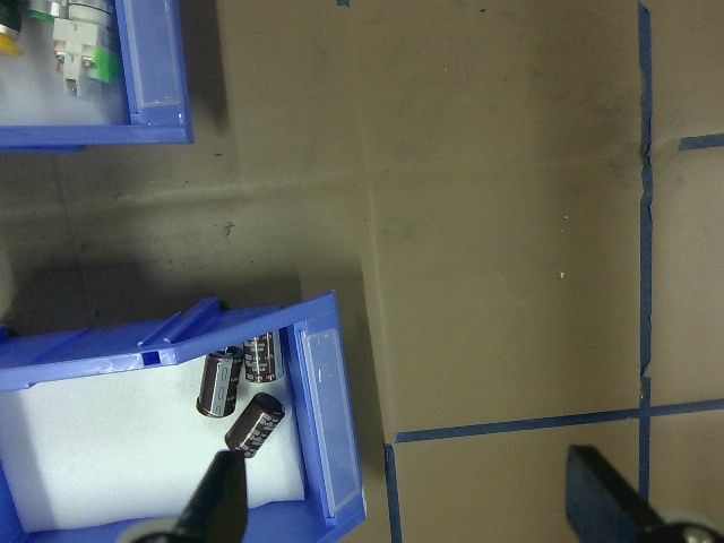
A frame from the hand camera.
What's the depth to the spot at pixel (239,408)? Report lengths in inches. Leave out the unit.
17.6
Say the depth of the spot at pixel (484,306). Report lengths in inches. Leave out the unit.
18.0
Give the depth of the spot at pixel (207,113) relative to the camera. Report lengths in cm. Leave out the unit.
42.4
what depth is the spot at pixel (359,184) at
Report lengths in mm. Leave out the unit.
436
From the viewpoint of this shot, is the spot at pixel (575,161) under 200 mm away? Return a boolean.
false
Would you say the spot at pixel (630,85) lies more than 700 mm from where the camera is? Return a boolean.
false
